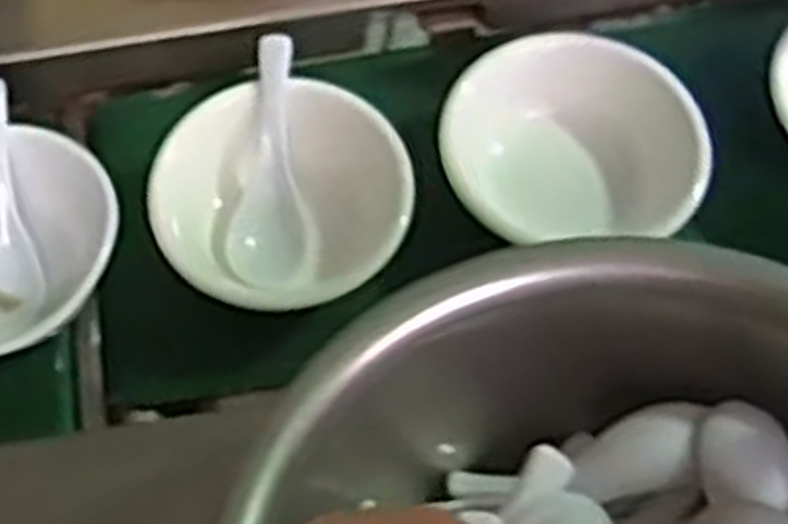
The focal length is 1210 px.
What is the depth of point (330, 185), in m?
0.532
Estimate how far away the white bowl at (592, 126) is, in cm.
55.2
